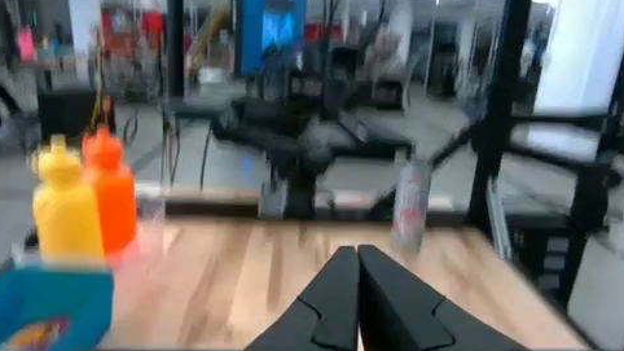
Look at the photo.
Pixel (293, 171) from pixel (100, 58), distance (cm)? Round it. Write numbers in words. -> Four hundred seventy-seven centimetres
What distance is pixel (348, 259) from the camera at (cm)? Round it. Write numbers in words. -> Ten centimetres
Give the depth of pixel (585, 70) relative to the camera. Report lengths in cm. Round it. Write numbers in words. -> Three hundred sixty-five centimetres
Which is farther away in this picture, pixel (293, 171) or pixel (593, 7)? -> Pixel (593, 7)
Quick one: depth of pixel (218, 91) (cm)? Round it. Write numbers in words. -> One hundred forty-two centimetres
